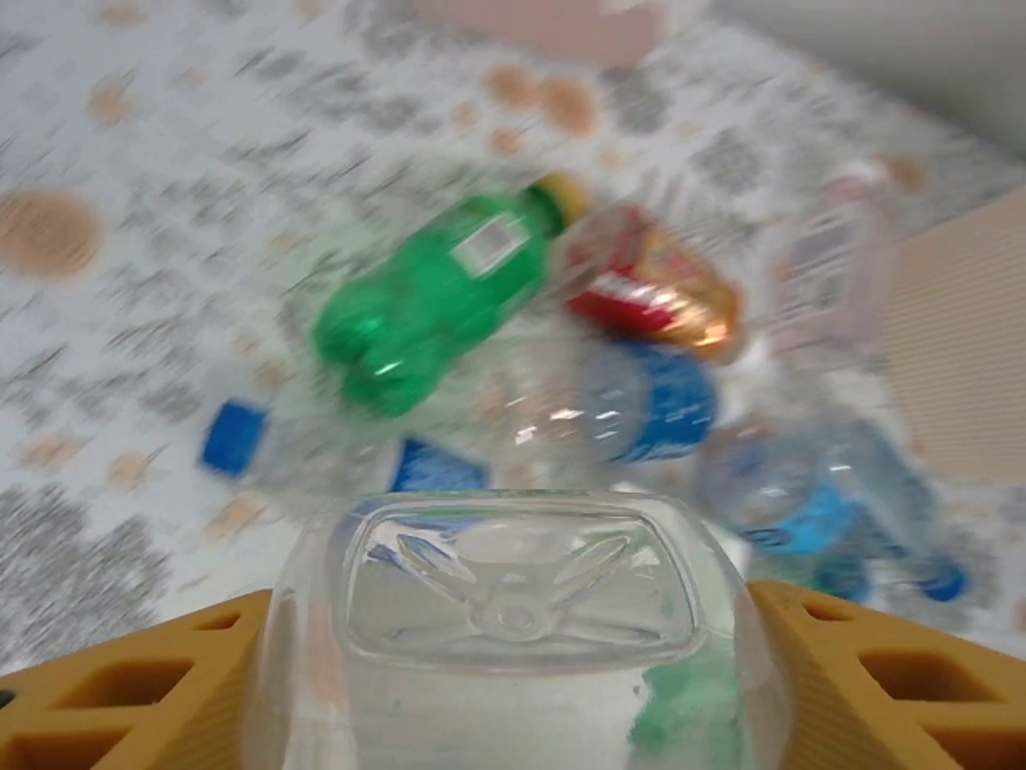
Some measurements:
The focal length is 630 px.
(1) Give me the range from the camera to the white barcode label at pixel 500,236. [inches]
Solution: roughly 11.4 inches
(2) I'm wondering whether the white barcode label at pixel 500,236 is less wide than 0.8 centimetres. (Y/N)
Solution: N
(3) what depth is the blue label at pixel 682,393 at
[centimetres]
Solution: roughly 31.7 centimetres
